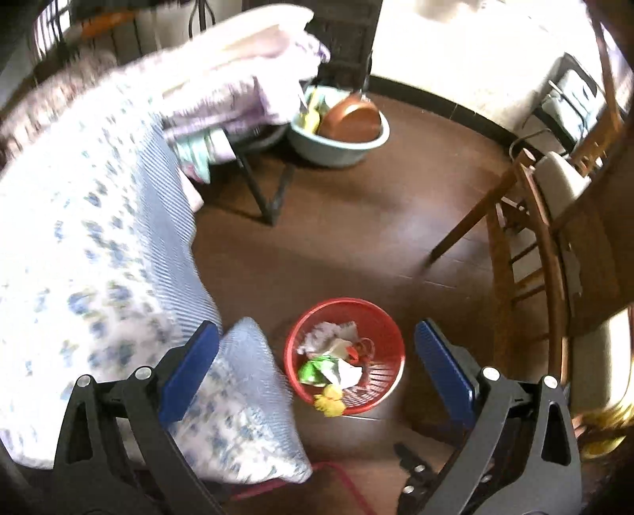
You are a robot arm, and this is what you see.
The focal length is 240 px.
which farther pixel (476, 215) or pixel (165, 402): pixel (476, 215)
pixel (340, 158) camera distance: 75.7 cm
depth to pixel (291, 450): 23.3 cm
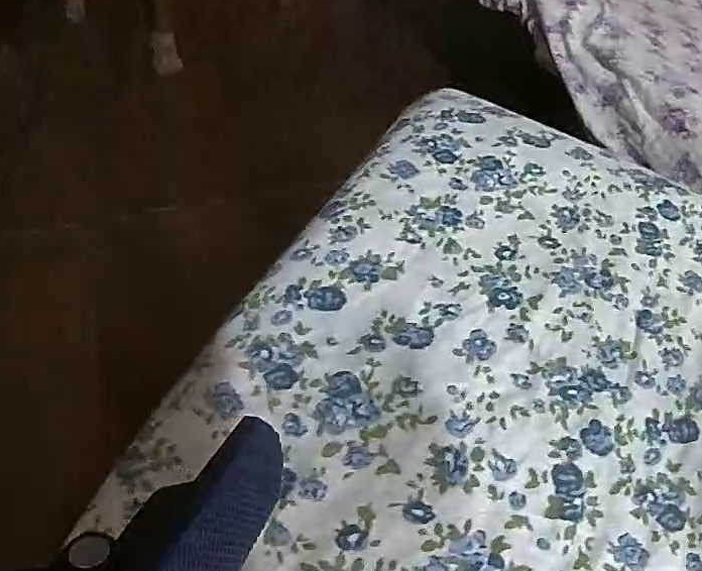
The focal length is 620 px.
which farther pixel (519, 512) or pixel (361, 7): pixel (361, 7)
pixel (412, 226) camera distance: 30.3 cm
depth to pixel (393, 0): 153.8 cm
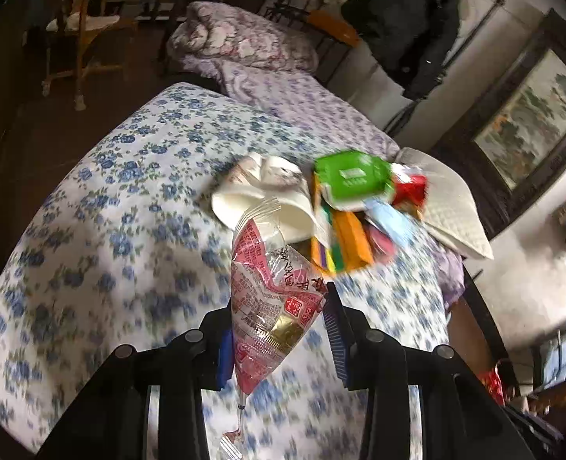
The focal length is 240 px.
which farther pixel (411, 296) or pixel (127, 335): pixel (411, 296)
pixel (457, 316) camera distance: 116.2 cm
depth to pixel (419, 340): 23.0 cm
